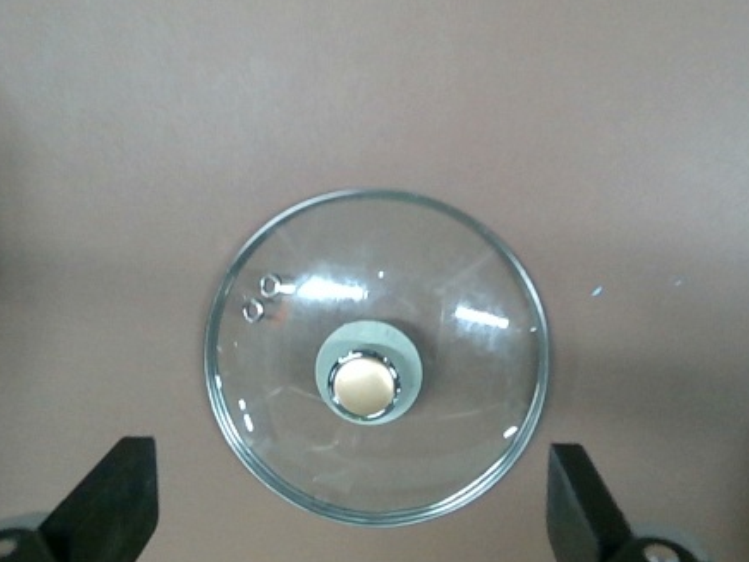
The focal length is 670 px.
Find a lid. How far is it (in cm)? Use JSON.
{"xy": [377, 332], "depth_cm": 43.7}
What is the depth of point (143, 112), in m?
0.46
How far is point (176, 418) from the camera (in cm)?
48.3
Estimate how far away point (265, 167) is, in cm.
46.4
